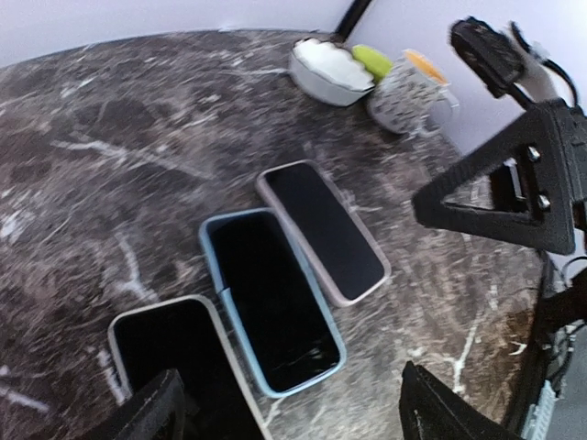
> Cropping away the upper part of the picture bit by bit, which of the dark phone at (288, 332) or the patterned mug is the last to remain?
The dark phone
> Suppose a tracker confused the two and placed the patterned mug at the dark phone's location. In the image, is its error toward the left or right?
Left
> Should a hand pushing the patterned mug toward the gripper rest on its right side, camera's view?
Yes
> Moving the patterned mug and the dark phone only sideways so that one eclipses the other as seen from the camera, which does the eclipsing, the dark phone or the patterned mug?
The dark phone
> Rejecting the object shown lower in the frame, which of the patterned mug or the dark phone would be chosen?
The patterned mug
